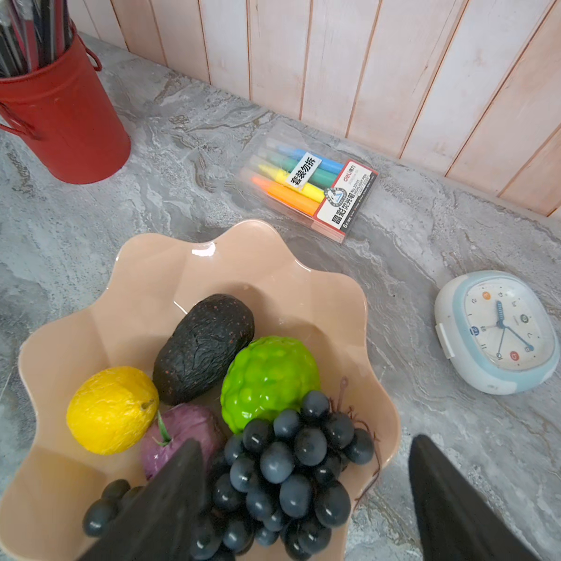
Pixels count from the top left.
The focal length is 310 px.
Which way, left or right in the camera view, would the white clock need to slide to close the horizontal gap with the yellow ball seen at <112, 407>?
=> Left.
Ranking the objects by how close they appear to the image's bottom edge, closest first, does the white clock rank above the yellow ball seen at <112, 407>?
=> No.
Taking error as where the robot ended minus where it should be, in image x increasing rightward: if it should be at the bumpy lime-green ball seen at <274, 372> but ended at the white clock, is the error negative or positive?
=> Positive.
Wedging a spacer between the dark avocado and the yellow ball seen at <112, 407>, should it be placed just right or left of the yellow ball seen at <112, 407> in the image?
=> Right.
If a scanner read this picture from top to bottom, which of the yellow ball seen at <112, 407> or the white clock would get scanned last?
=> The yellow ball.
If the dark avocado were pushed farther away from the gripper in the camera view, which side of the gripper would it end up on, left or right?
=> Left.
